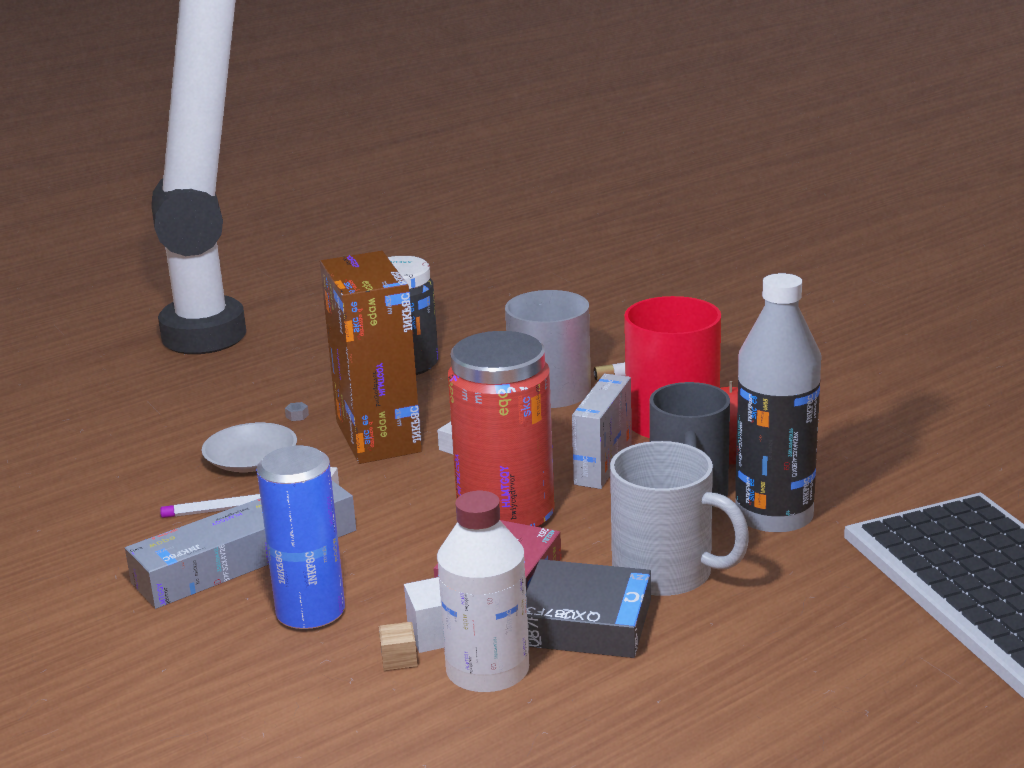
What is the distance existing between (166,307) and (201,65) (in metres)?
0.279

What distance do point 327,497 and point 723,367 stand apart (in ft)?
1.818

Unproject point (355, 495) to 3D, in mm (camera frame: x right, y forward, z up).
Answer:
(-137, 1331, -97)

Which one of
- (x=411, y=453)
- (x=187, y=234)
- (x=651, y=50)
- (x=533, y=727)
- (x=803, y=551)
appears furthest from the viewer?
(x=651, y=50)

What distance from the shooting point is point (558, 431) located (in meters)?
1.423

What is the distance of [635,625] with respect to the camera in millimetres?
1093

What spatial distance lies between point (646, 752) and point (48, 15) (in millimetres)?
2687

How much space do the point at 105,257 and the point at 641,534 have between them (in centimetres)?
99.6

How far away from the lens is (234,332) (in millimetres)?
1626

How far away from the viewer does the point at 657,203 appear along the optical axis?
1.989m

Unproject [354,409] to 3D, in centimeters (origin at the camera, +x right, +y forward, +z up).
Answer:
(-14.0, 135.8, -2.3)

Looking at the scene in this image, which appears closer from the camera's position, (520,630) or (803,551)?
(520,630)

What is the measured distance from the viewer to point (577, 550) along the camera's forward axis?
1235mm

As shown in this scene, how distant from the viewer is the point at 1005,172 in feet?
6.696

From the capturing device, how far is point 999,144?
84.73 inches

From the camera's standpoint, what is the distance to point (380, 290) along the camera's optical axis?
1.319 metres

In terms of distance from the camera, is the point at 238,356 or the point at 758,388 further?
the point at 238,356
